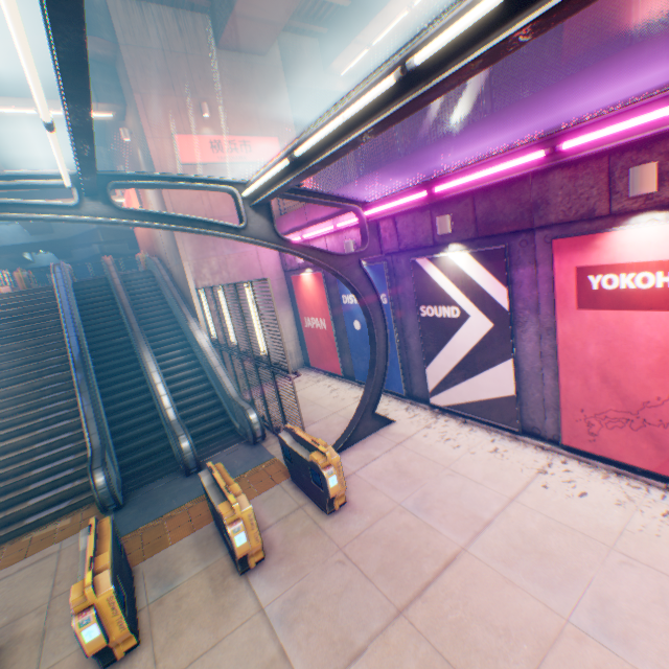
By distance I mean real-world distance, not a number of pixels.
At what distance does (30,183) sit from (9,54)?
10796 mm

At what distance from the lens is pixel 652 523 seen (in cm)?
535

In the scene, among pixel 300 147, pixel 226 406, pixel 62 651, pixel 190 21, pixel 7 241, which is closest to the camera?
pixel 300 147

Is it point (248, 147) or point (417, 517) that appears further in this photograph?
point (248, 147)

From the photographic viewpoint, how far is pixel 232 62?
13.8 m

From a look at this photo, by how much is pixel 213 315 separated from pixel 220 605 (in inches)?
422

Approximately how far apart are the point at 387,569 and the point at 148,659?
3.70 meters

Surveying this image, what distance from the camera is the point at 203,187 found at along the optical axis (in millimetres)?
6500

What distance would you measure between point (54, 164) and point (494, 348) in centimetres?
2839

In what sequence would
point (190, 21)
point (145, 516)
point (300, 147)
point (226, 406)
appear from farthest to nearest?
point (190, 21) → point (226, 406) → point (145, 516) → point (300, 147)

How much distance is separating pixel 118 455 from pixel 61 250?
55.9m

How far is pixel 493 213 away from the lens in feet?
23.1

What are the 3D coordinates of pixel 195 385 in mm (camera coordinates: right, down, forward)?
(-5211, 1908, 12586)

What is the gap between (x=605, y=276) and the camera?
572 centimetres

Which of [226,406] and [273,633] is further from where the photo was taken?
[226,406]

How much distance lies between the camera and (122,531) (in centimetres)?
758

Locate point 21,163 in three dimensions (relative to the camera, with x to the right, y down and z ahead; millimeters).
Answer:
(-19538, -10666, 20875)

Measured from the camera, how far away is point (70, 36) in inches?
87.0

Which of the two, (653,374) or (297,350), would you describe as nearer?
(653,374)

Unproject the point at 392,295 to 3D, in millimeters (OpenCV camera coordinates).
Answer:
(1790, -1209, 10320)

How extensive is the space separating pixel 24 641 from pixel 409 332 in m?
10.1

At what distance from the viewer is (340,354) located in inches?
544

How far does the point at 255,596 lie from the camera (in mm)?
5445
